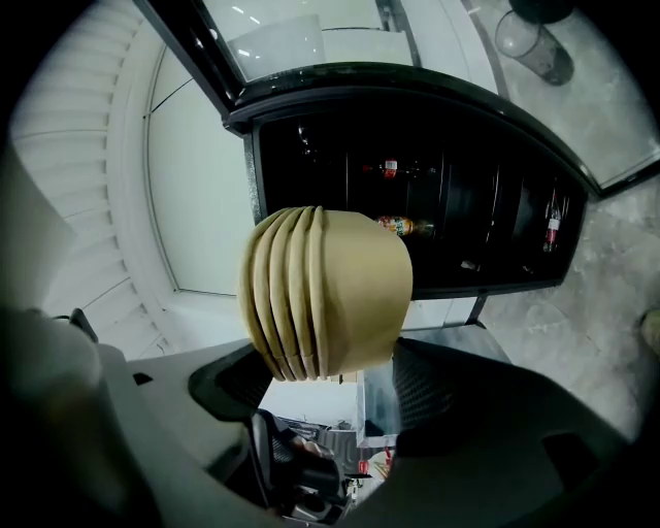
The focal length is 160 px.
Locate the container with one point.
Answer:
(325,293)

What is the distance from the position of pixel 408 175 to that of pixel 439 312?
2.750 ft

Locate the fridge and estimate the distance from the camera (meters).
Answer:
[464,206], 0.481 meters

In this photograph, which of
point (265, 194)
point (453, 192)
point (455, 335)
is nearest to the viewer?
point (265, 194)

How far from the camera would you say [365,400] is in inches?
19.73

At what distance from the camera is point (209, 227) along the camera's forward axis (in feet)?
3.194

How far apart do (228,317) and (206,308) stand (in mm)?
282

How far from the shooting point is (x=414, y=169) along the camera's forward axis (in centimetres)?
38.6

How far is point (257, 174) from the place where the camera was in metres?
0.250

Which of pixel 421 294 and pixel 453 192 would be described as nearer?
pixel 421 294

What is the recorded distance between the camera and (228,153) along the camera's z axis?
75.9 centimetres

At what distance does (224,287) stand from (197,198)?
0.745 m

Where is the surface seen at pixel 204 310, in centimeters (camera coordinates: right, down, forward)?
(-103.4, 39.7, 103.3)

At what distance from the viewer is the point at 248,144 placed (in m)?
0.224

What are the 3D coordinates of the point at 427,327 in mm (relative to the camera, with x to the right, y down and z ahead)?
(597, 408, 843)

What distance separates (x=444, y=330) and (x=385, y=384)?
53.6cm

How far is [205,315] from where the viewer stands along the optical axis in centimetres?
102.9

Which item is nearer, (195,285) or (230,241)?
(230,241)

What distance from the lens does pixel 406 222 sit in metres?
0.452
